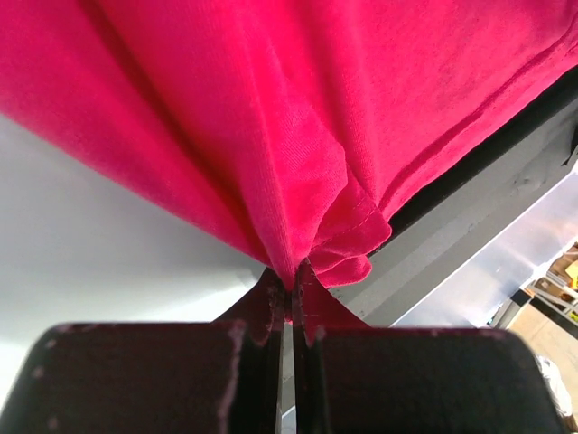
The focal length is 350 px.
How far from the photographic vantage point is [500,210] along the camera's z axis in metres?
0.28

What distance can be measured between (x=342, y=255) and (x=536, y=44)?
0.13 m

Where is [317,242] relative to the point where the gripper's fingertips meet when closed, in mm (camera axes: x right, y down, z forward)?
(13, -5, -1)

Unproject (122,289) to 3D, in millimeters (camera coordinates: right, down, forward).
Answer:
(-56, 25, 115)

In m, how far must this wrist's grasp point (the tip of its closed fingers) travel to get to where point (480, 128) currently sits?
0.12

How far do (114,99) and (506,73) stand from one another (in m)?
0.17

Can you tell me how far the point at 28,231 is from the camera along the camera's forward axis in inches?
3.37

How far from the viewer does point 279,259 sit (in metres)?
0.13

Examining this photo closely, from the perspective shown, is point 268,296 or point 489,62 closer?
point 268,296

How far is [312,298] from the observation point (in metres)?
0.09

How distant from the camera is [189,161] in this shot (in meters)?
0.10

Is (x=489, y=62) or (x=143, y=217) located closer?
(x=143, y=217)

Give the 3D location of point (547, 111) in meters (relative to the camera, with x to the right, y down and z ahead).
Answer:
(0.172, -0.067, 0.230)

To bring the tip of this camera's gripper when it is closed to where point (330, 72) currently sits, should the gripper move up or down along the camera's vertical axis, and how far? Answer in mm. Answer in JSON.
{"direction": "up", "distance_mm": 62}

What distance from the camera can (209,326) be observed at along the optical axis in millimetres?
33

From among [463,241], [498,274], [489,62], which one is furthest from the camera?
[498,274]

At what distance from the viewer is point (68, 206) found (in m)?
0.09

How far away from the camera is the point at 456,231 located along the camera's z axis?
0.25m

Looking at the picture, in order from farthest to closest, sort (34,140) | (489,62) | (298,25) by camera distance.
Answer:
1. (489,62)
2. (298,25)
3. (34,140)

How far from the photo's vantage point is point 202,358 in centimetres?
3.1

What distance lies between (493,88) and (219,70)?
13.6cm

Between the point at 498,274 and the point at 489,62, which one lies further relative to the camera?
the point at 498,274

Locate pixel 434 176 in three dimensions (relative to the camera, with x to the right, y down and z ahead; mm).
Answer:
(76, -19, 182)

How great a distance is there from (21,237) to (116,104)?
4.1 cm

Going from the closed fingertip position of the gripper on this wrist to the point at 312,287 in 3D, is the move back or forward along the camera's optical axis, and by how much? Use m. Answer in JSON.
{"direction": "back", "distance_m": 0.049}

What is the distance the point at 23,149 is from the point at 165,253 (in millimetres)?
52
